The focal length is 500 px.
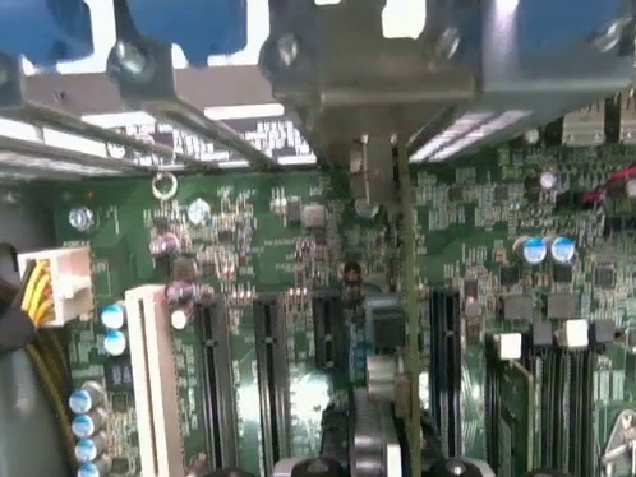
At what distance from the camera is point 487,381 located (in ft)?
0.57

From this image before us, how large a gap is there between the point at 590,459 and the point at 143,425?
15.8cm

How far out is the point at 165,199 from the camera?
17.9 cm

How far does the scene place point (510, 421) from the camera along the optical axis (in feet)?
0.52

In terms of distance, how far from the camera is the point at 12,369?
0.540 ft

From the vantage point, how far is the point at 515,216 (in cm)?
17.2

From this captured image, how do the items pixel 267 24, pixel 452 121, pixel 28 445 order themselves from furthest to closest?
pixel 28 445, pixel 452 121, pixel 267 24

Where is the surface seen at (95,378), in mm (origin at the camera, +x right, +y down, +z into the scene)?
(-81, 51, 183)

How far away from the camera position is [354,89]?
7.2 centimetres

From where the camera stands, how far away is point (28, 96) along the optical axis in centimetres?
7.1

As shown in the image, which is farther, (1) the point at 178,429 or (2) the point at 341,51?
(1) the point at 178,429

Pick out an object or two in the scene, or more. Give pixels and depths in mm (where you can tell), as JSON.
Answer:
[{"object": "green motherboard", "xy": [552, 288], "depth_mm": 172}, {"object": "gpu", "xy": [387, 339]}]

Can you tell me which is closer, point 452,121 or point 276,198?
point 452,121

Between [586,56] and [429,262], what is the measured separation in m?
0.12

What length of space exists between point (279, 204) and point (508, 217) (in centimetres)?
8.0

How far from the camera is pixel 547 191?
17.0cm

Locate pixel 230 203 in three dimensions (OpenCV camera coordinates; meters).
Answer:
(-0.030, -0.012, 0.177)

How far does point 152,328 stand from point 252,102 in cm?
8.4
